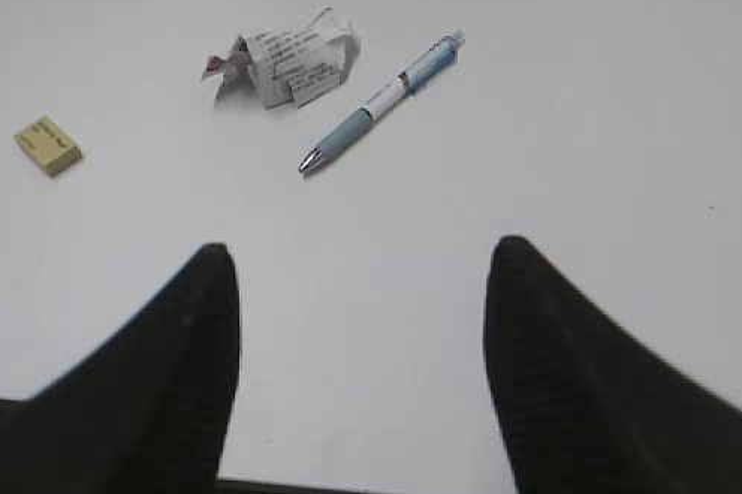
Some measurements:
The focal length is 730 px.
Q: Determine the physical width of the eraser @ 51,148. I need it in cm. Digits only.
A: 2.0
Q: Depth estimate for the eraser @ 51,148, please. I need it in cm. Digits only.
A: 40.3
